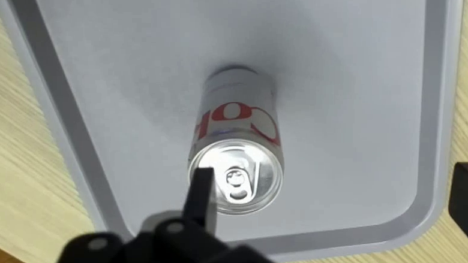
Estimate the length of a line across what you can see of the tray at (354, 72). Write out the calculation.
Real size ≈ 30.6 cm
Edge pixels: (34, 92), (453, 92)
Size in the image = 453 - 34 = 419 px
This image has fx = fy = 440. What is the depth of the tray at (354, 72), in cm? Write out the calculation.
Distance = focal length * real size / size in the image = 440 * 30.6 / 419 = 32.1 cm
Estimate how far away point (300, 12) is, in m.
0.305
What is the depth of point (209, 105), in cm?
28.2
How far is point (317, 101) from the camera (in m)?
0.341
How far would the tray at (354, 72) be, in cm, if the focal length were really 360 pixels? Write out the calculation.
Distance = focal length * real size / size in the image = 360 * 30.6 / 419 = 26.3 cm
